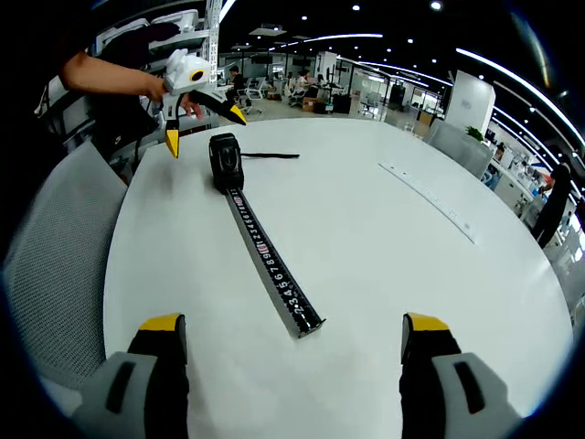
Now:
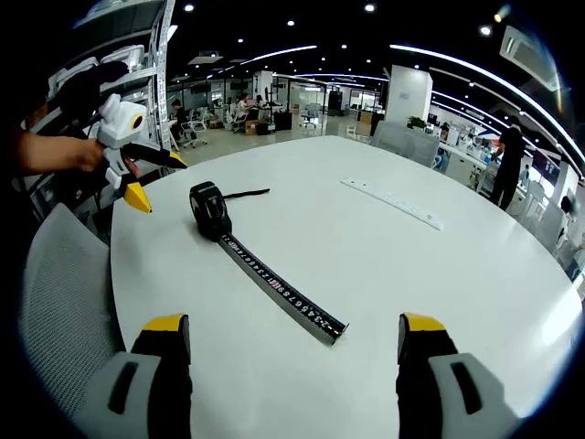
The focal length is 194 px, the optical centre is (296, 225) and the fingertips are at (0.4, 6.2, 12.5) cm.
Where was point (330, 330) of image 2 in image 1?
[302, 319]
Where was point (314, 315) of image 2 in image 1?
[291, 296]
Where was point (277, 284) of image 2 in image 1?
[265, 249]
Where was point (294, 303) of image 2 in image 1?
[274, 274]
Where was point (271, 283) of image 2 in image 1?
[259, 246]
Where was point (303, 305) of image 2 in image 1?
[282, 280]
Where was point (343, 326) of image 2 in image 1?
[318, 320]
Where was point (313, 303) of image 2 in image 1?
[295, 281]
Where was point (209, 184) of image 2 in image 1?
[230, 135]
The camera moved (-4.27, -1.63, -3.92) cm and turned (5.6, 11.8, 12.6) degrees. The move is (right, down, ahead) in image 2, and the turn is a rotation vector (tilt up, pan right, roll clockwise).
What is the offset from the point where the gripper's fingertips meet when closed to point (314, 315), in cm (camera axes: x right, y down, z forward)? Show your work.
Same point in image 1: (291, 296)
Lens distortion: small
Without the rotation = (291, 296) rotated by (-5.6, -11.8, -12.6) degrees = (268, 324)
Parallax in x = 268 − 314 = -46 px
Pixels from centre = 268 − 296 = -28 px
Depth = (focal length × move right − pixels from centre × move ahead) ÷ parallax = (194 × (-4.27) − (-28) × (-3.92)) ÷ (-46) = (-828.38 − 109.76) ÷ (-46) = -938.14 ÷ (-46) = 20.4 cm
Right of the camera ≈ 2.1 cm
Down from the camera ≈ 10.3 cm
From the fingertips = (right, down, depth) − fingertips = (2.1, 10.3, 20.4) − (0.4, 6.2, 12.5) = (1.7, 4.1, 7.9) cm
Is that point where the fingertips would close? no
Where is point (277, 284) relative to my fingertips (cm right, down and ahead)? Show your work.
Same point in image 1: (265, 249)
Lens distortion: small
Without the rotation = (265, 249) rotated by (-5.6, -11.8, -12.6) degrees = (230, 282)
Parallax in x = 230 − 277 = -47 px
Pixels from centre = 230 − 296 = -66 px
Depth = (focal length × move right − pixels from centre × move ahead) ÷ parallax = (194 × (-4.27) − (-66) × (-3.92)) ÷ (-47) = (-828.38 − 258.72) ÷ (-47) = -1087.1 ÷ (-47) = 23.1 cm
Right of the camera ≈ -2.3 cm
Down from the camera ≈ 7.3 cm
From the fingertips = (right, down, depth) − fingertips = (-2.3, 7.3, 23.1) − (0.4, 6.2, 12.5) = (-2.7, 1.1, 10.6) cm
Is that point where the fingertips would close? no
